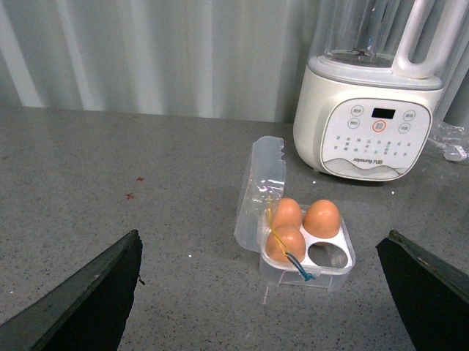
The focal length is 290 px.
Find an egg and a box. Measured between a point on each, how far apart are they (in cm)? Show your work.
Egg: at (321, 222), depth ~ 32.2 cm
Box: at (330, 261), depth ~ 31.6 cm
Gap in the image plane ~ 4.2 cm
Depth gap = 32.2 - 31.6 = 0.6 cm
Straight-line distance = sqrt(gap in the image plane**2 + depth gap**2) = sqrt(4.2**2 + 0.6**2) = 4.2 cm
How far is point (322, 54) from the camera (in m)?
0.47
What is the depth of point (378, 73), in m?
0.42
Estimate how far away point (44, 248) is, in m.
0.34
